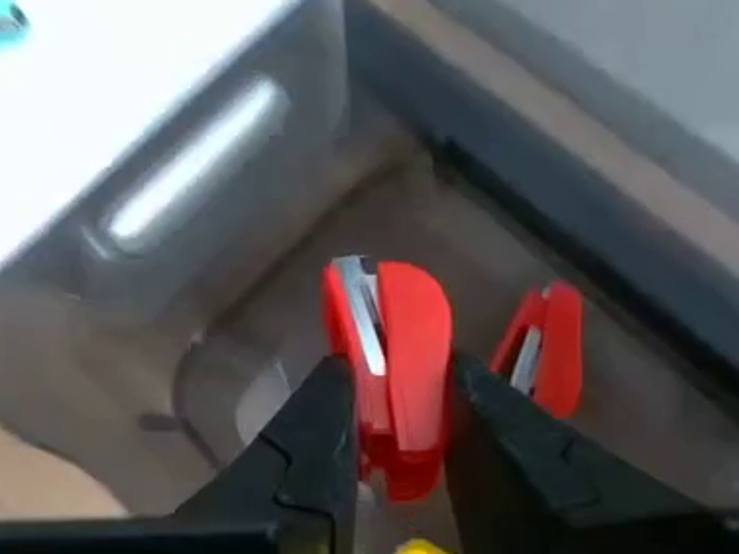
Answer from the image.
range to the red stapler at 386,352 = 4.1 inches
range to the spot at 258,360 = 8.0 inches
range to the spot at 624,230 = 7.0 inches
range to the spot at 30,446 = 8.1 inches
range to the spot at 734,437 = 7.1 inches
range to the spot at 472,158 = 7.7 inches
